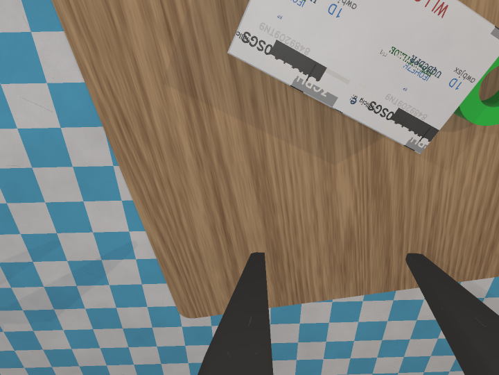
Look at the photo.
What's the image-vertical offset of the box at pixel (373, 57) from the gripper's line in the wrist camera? That's 63 mm up, gripper frame.
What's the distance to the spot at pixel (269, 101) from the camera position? The spot at pixel (269, 101) sits about 260 mm away.
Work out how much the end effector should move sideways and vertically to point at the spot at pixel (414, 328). 171 mm to the right and 263 mm down should do it.
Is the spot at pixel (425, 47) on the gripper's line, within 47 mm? no
